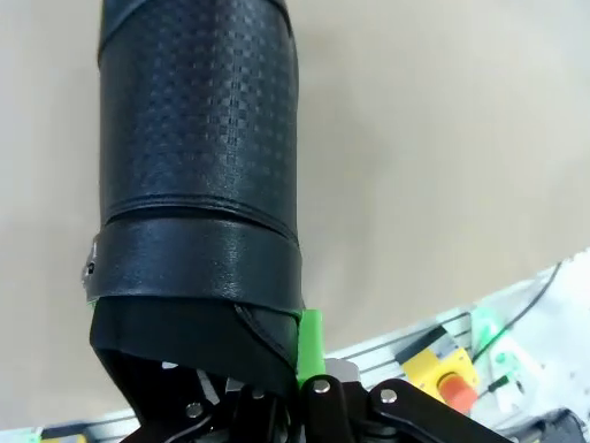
**What's nearer the camera in this picture, the point at (543, 398) or the shoe seen at (197, 135)?
[a] the shoe seen at (197, 135)
[b] the point at (543, 398)**
a

**Which is at a greater distance from the camera, the point at (318, 273) or the point at (37, 104)?
[a] the point at (37, 104)
[b] the point at (318, 273)**
b

**what is distance between the point at (318, 273) and the shoe seen at (197, 135)
[a] 0.190 meters
[b] 0.096 meters
[c] 0.377 meters**
a

**Which one is closer up, the point at (230, 250) or the point at (337, 302)?
[a] the point at (337, 302)
[b] the point at (230, 250)**
b

**What's the distance from my viewpoint to the point at (483, 51)?
[a] 0.472 meters
[b] 0.251 meters
[c] 0.133 meters
[d] 0.887 meters**
b

**How far is the point at (423, 282) from me, looking through this camera?
[a] 0.303 meters
[b] 0.192 meters
[c] 0.480 meters**
a

**The point at (337, 302) is how far from the point at (543, 398)?
[a] 0.211 meters
[b] 0.663 meters
[c] 0.119 meters
[d] 0.374 meters**
d

**If you stretched a string from the point at (37, 104) straight to the point at (423, 282), how long would it be?
[a] 0.615 meters
[b] 0.291 meters
[c] 0.138 meters**
b

